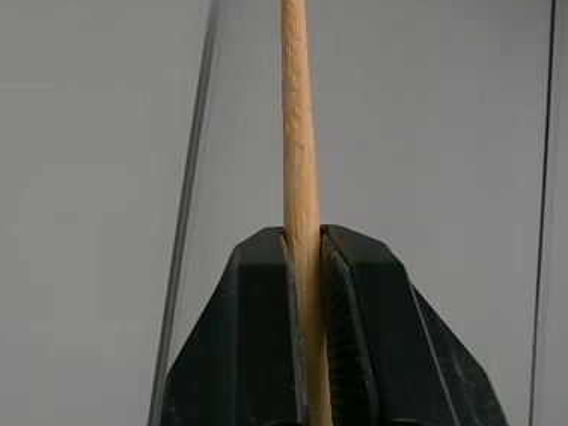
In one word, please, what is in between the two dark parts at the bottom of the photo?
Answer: Stick
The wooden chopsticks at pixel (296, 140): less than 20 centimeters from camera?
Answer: Yes
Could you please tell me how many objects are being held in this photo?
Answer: Just one
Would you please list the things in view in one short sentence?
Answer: There is a slim, light wooden stick, a dark two-jawed gripper and a plain grey background with dark lines.
